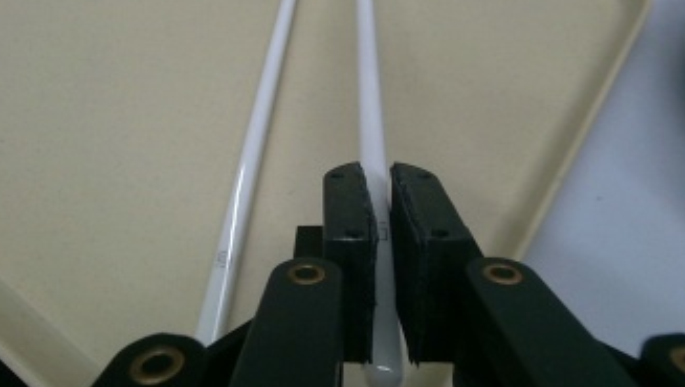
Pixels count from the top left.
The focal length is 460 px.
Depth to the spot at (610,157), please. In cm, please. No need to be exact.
~17 cm
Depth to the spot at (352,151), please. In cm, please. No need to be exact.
~16 cm
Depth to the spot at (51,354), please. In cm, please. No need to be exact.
~13 cm
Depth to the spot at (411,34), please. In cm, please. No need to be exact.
~18 cm
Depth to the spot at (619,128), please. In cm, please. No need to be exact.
~17 cm
